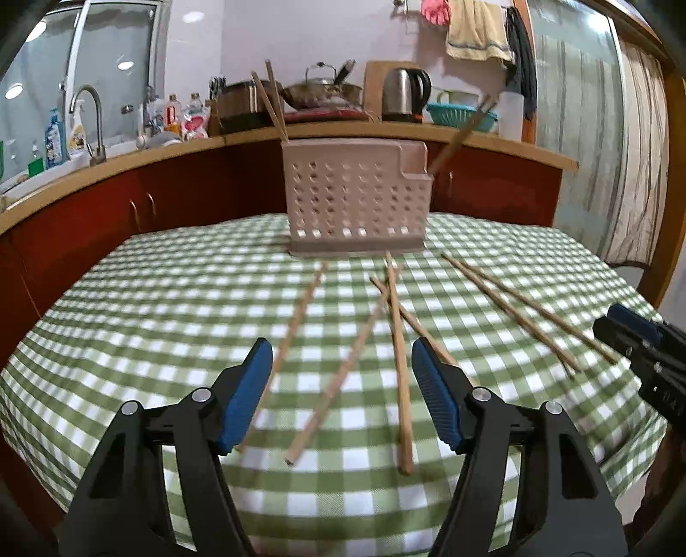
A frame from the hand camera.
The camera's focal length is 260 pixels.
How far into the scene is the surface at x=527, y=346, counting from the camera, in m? 0.190
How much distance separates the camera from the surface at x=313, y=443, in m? 0.134
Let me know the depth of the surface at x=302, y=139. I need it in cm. 71.6
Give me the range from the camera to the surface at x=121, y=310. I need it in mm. 232
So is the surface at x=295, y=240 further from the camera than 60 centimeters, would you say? no
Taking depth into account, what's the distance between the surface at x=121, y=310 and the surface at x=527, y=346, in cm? 43.5
